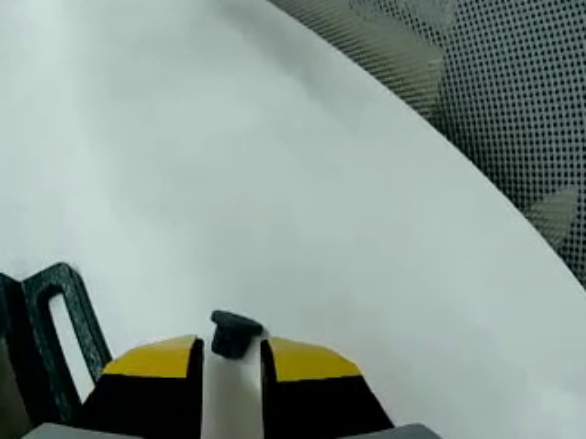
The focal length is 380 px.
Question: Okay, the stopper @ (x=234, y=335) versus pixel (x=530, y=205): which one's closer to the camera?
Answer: the stopper @ (x=234, y=335)

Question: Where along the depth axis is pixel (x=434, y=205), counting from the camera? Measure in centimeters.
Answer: 17 centimeters

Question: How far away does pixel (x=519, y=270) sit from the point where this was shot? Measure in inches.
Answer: 6 inches

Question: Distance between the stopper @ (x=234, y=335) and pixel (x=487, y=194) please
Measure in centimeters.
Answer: 13 centimeters

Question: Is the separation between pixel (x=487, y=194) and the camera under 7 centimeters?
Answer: no

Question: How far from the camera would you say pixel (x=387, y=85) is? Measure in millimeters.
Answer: 227 millimeters

